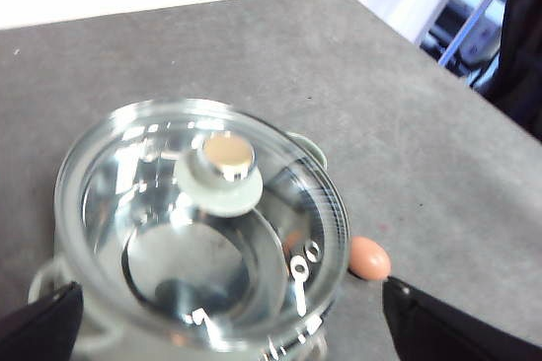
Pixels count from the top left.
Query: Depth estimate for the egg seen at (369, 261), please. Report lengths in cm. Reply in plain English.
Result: In this image, the depth of the egg seen at (369, 261) is roughly 51.1 centimeters.
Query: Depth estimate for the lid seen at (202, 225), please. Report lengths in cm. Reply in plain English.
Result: In this image, the depth of the lid seen at (202, 225) is roughly 49.3 centimeters.
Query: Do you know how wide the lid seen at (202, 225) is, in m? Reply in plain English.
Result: Side to side, the width of the lid seen at (202, 225) is about 0.238 meters.
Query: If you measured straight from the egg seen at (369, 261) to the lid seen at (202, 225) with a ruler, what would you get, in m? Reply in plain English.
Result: The distance from the egg seen at (369, 261) to the lid seen at (202, 225) is 0.195 meters.
